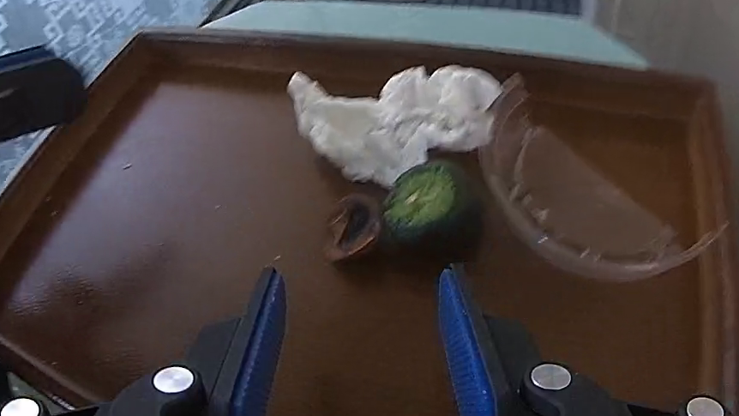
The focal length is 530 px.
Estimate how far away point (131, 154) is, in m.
0.214
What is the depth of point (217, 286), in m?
0.165
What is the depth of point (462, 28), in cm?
26.5
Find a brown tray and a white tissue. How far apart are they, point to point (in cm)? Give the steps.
Brown tray: at (136, 231), depth ≈ 18.5 cm
White tissue: at (374, 138), depth ≈ 17.8 cm
Offset in the image plane ≈ 9.6 cm
Depth offset = 18.5 - 17.8 = 0.7 cm
Total distance = √(offset in the image plane² + depth offset²) = √(9.6² + 0.7²) = 9.6 cm
